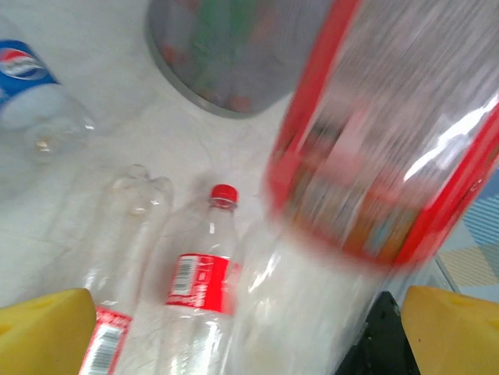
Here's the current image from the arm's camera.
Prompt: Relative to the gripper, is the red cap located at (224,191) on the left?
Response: Yes.

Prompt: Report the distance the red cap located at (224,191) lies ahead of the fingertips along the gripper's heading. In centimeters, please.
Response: 21.6 cm.

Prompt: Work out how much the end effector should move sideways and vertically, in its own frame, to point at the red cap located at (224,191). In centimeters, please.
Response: 2.2 cm left, 7.0 cm down.

